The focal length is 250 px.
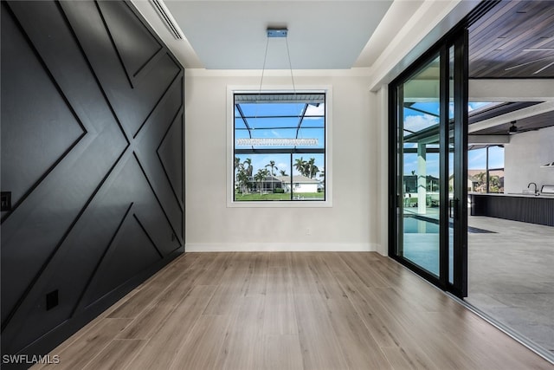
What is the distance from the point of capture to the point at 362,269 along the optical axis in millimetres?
3580

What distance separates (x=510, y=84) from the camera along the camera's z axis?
4.99 metres

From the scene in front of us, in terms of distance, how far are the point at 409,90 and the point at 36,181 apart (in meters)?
4.53

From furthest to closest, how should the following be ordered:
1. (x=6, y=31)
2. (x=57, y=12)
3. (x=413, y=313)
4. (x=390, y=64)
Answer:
(x=390, y=64) → (x=413, y=313) → (x=57, y=12) → (x=6, y=31)

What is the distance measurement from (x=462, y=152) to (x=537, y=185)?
378 inches

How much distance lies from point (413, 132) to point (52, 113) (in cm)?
418

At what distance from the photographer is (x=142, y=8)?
3027mm

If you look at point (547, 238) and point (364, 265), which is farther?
point (547, 238)

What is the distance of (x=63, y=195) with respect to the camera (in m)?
1.91

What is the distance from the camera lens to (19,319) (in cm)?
159

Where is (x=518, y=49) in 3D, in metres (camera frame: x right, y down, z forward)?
(3.81, -2.12, 3.87)

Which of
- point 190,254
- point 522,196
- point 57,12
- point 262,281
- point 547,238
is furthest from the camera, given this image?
point 522,196

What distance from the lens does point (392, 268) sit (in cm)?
367

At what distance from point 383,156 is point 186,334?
392 centimetres

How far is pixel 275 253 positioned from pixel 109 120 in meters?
3.21

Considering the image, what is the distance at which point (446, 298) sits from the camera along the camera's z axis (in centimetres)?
267

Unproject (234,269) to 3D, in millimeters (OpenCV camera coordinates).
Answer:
(-630, 1246, 3613)

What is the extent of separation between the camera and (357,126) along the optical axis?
15.2ft

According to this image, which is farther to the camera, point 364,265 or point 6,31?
point 364,265

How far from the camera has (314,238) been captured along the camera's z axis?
462 cm

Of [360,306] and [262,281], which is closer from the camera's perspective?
[360,306]

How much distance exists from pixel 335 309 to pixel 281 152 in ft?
10.4

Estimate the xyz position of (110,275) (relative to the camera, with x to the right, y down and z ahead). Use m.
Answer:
(-1.69, 0.92, 2.49)
